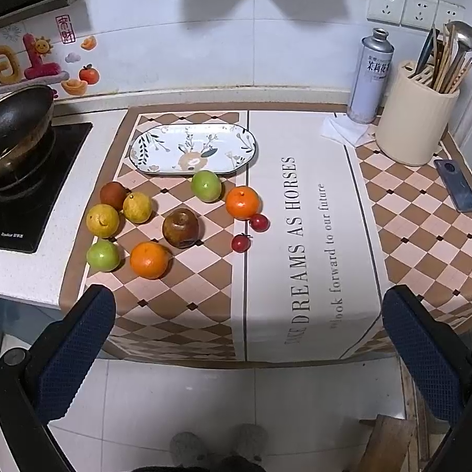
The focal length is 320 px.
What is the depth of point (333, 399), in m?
1.01
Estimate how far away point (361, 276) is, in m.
0.52
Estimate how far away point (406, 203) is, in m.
0.62
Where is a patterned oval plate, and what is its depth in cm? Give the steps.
Position in the image: (179, 148)
Edge pixels: (130, 149), (256, 149)
Size in pixels = 256 − 130 = 126 px
Real size ≈ 28.5 cm
Distance = focal length × real size / size in pixels = 320 × 28.5 / 126 = 72.4 cm
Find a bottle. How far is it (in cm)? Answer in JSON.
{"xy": [373, 67], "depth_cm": 66.2}
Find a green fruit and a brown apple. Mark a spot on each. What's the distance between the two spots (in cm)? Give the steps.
Green fruit: pixel (205, 183), depth ≈ 60.4 cm
Brown apple: pixel (179, 230), depth ≈ 53.1 cm
Offset across the image ≈ 8.9 cm
Depth offset = 60.4 − 53.1 = 7.3 cm
Distance = √(offset across the image² + depth offset²) = √(8.9² + 7.3²) = 11.5 cm
